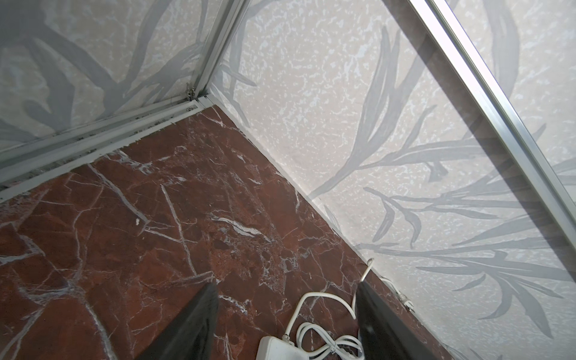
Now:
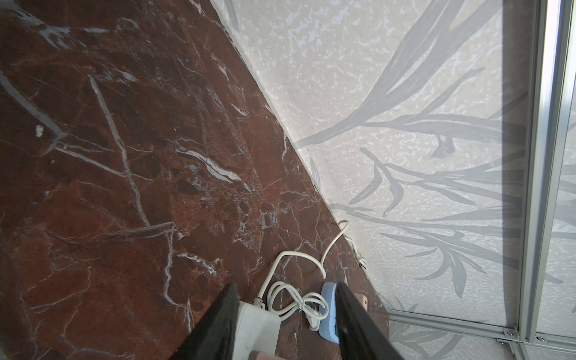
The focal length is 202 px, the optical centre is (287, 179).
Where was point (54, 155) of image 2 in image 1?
[144, 234]
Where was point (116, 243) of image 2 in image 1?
[176, 287]
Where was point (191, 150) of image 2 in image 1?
[222, 217]
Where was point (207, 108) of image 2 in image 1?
[230, 186]
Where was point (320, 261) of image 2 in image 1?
[350, 302]
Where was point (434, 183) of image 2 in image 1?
[445, 205]
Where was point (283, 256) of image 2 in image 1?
[308, 298]
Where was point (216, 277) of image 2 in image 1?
[247, 315]
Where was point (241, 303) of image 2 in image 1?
[268, 337]
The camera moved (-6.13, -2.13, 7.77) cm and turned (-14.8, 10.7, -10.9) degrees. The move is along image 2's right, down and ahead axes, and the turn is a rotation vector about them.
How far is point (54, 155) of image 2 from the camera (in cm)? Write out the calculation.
Same point in image 1: (144, 234)
Lens distortion: small
Without the rotation = (144, 234) rotated by (14.8, -10.7, 10.9) degrees = (78, 150)
Parallax in x = 78 − 54 = 24 px
Pixels from centre = 78 − 287 = -209 px
Depth = (focal length × move right − pixels from centre × move ahead) / parallax = (202 × (-6.13) − (-209) × 7.77) / 24 = (-1238.26 − (-1623.93)) / 24 = 385.67 / 24 = 16.1 cm
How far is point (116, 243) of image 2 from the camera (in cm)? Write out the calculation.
Same point in image 1: (176, 287)
Lens distortion: small, but non-square pixels can throw off triangulation
Estimated depth ≈ 18.2 cm
